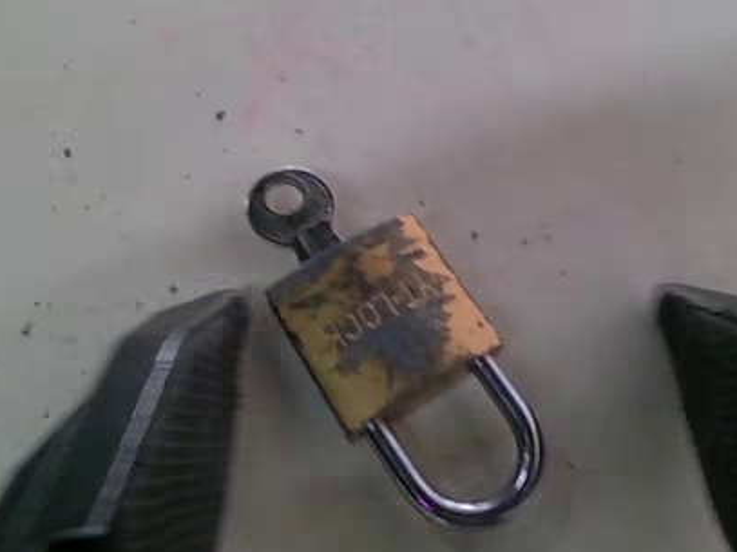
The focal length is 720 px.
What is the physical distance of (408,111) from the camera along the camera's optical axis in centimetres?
11.9

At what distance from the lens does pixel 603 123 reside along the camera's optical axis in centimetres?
11.6

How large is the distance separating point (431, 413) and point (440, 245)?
0.026 metres

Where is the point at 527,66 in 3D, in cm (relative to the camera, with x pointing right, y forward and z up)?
(2.7, 12.1, 3.6)

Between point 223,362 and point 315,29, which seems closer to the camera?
point 223,362

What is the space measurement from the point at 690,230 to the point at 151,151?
87 millimetres

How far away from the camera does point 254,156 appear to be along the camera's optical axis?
117mm

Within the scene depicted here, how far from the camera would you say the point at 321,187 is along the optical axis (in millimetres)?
112

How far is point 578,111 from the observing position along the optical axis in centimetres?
11.8

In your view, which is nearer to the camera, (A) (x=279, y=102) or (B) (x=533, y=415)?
(B) (x=533, y=415)

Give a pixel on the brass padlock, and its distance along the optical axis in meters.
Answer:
(381, 323), 0.095 meters

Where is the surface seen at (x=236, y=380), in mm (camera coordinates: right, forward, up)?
(-18, 99, -14)

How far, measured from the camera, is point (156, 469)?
0.223 feet

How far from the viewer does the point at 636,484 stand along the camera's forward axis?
3.68 inches

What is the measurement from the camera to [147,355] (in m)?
0.075

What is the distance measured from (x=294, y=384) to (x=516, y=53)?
0.068m

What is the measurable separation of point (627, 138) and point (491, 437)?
0.178 feet
